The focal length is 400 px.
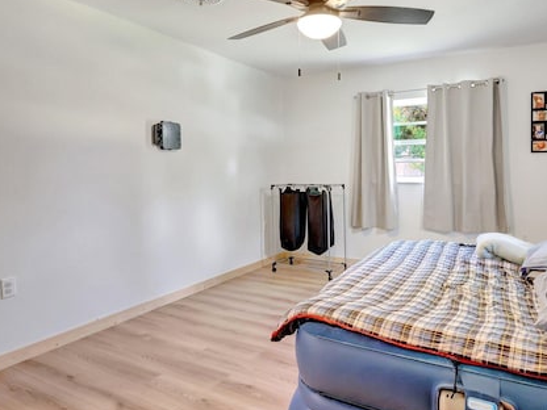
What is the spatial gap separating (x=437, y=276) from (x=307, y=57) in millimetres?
2807

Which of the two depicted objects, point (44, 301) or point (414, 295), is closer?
point (414, 295)

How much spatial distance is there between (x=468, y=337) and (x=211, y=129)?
323cm

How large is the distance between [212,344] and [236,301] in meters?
0.87

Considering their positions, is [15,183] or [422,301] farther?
[15,183]

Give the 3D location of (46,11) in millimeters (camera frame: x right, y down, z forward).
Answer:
(-1498, -1295, 2670)

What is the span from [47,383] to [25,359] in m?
0.41

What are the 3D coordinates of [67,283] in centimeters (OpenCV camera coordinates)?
(-143, 54, 293)

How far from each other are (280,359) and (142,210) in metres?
1.69

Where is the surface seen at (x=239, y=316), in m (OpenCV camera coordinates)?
(-0.26, 0.89, 3.31)

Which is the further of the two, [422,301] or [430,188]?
[430,188]

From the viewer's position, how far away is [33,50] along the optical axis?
104 inches

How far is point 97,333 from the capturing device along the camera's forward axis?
10.1 feet

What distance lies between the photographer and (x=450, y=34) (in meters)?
3.31

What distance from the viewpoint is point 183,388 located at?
2.28 meters

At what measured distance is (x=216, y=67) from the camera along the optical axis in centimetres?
406

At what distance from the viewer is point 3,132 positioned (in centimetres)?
252

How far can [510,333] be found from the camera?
1.39 meters

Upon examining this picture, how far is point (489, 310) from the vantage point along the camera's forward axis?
1644 millimetres

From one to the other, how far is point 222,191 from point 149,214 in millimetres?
973

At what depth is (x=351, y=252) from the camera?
15.8 ft

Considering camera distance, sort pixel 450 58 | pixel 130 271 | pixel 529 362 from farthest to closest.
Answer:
pixel 450 58 → pixel 130 271 → pixel 529 362

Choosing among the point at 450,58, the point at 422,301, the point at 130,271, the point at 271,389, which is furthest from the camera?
the point at 450,58
